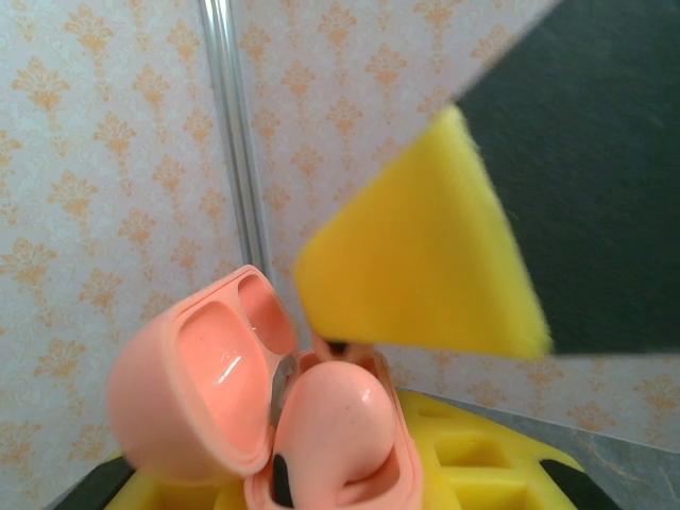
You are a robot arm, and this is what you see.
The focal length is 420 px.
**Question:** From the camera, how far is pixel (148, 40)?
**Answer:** 56.2 cm

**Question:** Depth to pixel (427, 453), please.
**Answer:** 6.2 cm

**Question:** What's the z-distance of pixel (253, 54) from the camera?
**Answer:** 64.9 cm

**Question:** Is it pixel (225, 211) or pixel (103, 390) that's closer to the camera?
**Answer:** pixel (103, 390)

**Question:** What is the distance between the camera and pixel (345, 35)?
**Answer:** 57.3 cm

